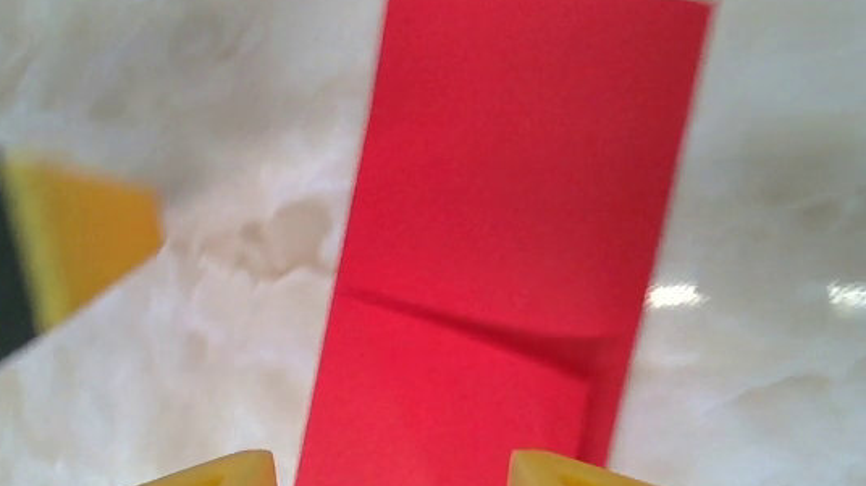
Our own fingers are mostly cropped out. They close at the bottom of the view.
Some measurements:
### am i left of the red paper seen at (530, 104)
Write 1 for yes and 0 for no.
1

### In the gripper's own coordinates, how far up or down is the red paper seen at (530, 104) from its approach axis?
3 cm up.

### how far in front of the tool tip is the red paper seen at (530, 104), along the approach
Approximately 11 cm.

